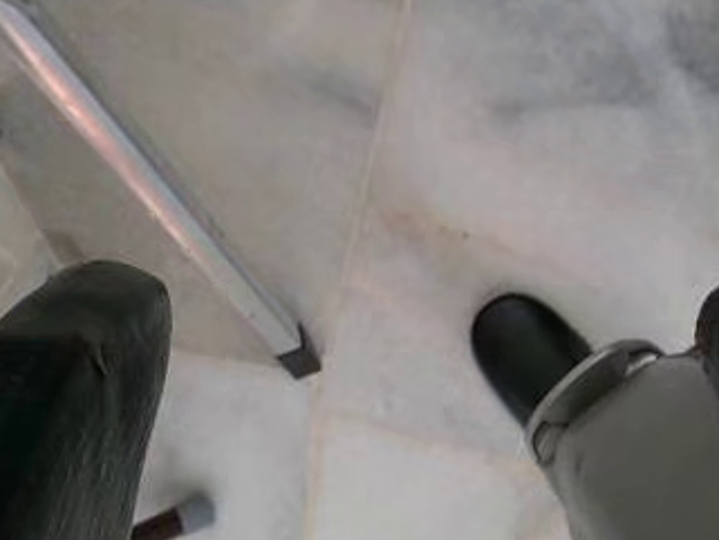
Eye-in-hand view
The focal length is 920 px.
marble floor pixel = (594, 160)
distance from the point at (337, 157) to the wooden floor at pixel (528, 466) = wooden floor not found
